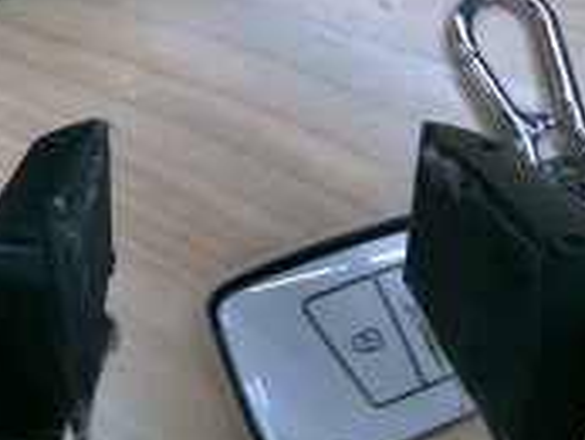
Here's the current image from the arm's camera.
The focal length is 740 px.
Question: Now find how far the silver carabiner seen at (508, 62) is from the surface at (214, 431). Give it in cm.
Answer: About 9.7 centimeters.

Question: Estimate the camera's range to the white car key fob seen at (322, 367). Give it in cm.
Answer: The white car key fob seen at (322, 367) sits about 14.0 centimeters away.

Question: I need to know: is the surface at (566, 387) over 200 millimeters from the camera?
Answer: No

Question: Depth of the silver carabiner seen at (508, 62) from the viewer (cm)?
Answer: Its depth is about 15.9 centimeters.

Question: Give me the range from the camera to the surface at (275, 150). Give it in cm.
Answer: It's about 15.3 centimeters away.

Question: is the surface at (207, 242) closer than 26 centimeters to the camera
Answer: Yes

